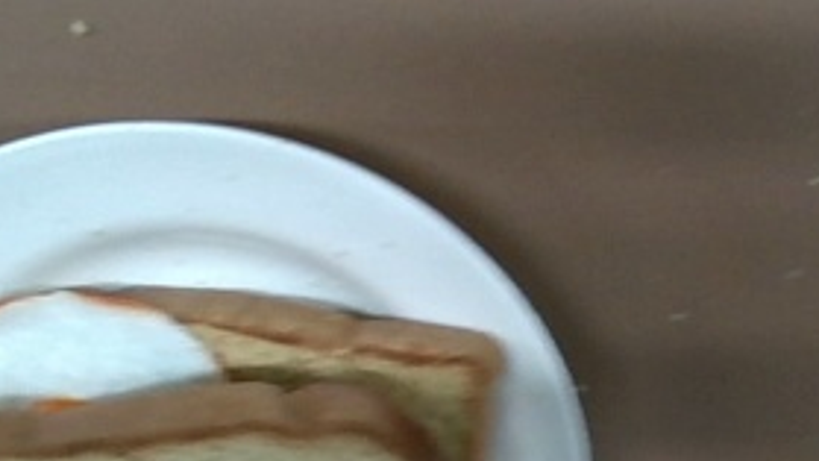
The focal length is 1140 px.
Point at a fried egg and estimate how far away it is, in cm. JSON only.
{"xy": [51, 347], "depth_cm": 30.7}
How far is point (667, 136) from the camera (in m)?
0.324
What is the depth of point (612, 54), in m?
0.313
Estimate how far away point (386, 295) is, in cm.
31.7
